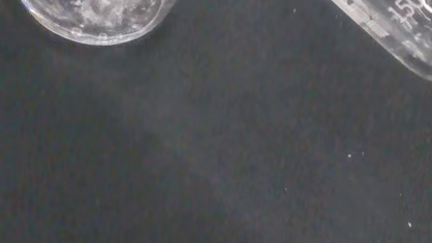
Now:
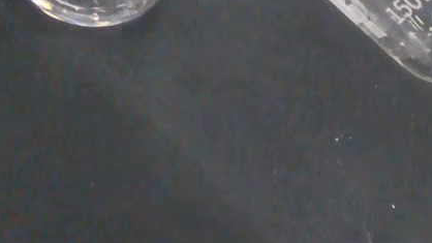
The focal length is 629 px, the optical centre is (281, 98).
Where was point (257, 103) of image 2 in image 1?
[266, 119]
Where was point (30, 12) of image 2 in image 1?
[36, 32]
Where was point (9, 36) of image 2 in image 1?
[15, 54]
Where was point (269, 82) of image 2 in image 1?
[278, 97]
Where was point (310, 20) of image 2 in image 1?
[319, 35]
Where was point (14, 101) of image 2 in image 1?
[20, 119]
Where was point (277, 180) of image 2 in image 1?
[288, 197]
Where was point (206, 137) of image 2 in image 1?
[214, 153]
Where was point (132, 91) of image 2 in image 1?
[139, 108]
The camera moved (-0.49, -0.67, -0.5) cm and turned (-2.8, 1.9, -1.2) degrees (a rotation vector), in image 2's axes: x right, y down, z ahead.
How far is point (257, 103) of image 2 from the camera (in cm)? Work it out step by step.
In image 1: (266, 119)
Lens distortion: small
With the camera's turn undone = (266, 119) rotated by (2.8, -1.9, 1.2) degrees = (245, 88)
Parallax in y = 88 - 103 = -15 px
Pixels from centre = 88 - 98 = -10 px
Depth = (focal length * move down - pixels from centre * move ahead) / parallax = (629 * (-0.67) - (-10) * (-0.5)) / (-15) = (-421.43 - 5) / (-15) = -426.43 / (-15) = 28.4 cm
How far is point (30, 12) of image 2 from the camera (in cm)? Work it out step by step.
In image 1: (36, 32)
Lens distortion: small
With the camera's turn undone = (36, 32) rotated by (2.8, -1.9, 1.2) degrees = (12, -6)
Parallax in x = 12 - 30 = -18 px
Pixels from centre = 12 - 281 = -269 px
Depth = (focal length * move right - pixels from centre * move ahead) / parallax = (629 * (-0.49) - (-269) * (-0.5)) / (-18) = (-308.21 - 134.5) / (-18) = -442.71 / (-18) = 24.6 cm
